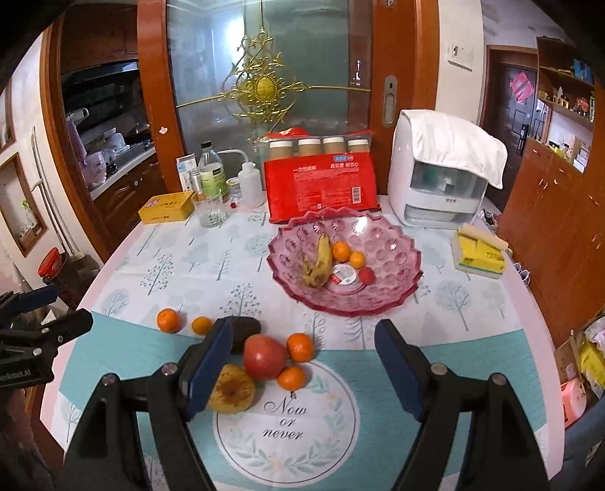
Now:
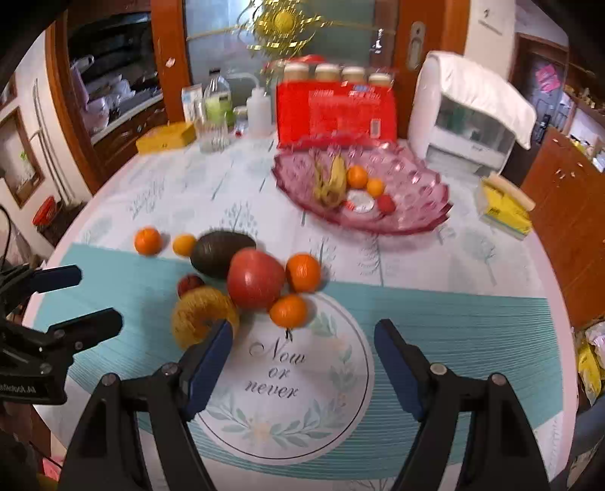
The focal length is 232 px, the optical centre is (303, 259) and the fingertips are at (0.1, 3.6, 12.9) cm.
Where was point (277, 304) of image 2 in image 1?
[282, 373]
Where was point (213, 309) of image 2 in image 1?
[235, 382]
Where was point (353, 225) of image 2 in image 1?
[338, 300]
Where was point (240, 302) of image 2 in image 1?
[254, 375]
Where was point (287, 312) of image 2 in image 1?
[290, 379]
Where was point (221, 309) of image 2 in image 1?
[242, 381]
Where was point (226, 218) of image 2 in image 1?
[233, 299]
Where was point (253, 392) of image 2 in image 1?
[269, 437]
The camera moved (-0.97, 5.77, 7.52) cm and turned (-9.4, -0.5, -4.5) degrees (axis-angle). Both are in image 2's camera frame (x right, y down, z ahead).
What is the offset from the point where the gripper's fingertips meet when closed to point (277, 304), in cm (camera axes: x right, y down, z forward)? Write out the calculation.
Same point in image 1: (282, 373)
Lens distortion: too large to triangulate
Depth ≈ 22.3 cm
Right of the camera = (x - centre x) * depth / focal length = (277 - 303) * 22.3 / 232 = -2.5 cm
Down from the camera = (y - centre y) * depth / focal length = (304 - 259) * 22.3 / 232 = 4.3 cm
Offset = (right, down, depth) - fingertips = (-2.5, 4.3, 22.3) - (0.1, 3.6, 12.9) = (-2.6, 0.7, 9.4) cm
Would closing now pinch that exact spot? no
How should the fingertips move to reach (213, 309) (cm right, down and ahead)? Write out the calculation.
Same point in image 1: (235, 382)
Lens distortion: too large to triangulate
Depth ≈ 19.8 cm
Right of the camera ≈ -8.2 cm
Down from the camera ≈ 4.6 cm
Offset = (right, down, depth) - fingertips = (-8.2, 4.6, 19.8) - (0.1, 3.6, 12.9) = (-8.3, 1.0, 6.9) cm
Would closing now pinch that exact spot? no
